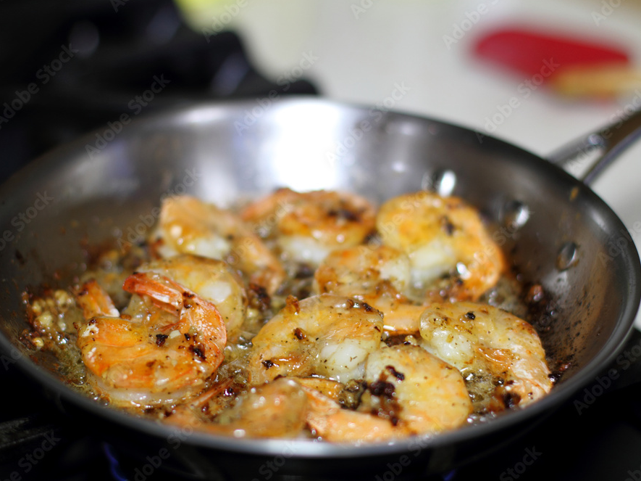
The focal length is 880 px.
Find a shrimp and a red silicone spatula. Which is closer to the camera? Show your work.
Shrimp: pixel (394, 399), depth ≈ 28.2 cm
Red silicone spatula: pixel (544, 51), depth ≈ 59.1 cm
Compare the depths: 28.2 < 59.1
Closer to the camera: shrimp
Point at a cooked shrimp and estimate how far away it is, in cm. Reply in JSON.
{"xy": [153, 344], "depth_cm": 30.1}
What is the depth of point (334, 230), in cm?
37.7
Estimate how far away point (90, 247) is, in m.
0.373
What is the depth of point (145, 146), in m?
0.392
